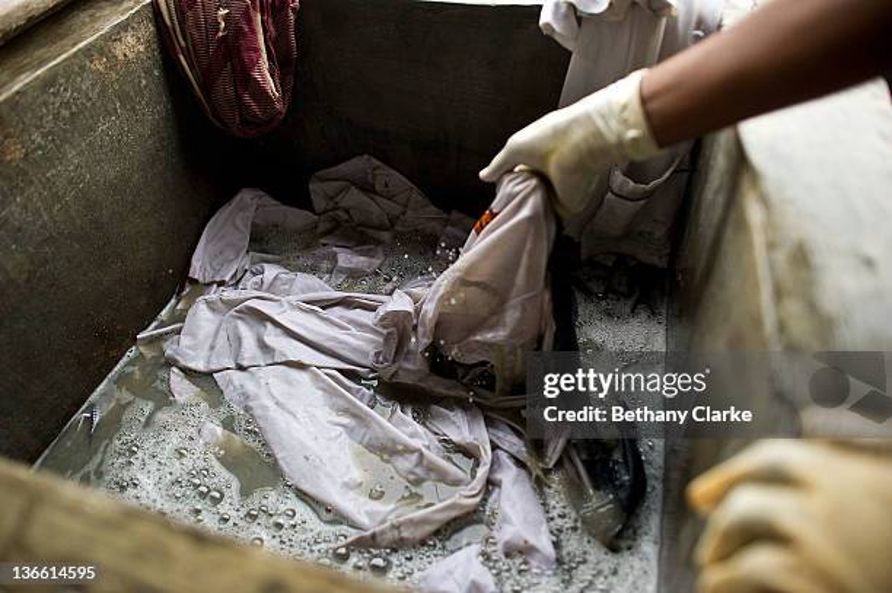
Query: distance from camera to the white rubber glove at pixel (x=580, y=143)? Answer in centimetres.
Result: about 75.0 centimeters
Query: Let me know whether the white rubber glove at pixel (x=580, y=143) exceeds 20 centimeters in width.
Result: no
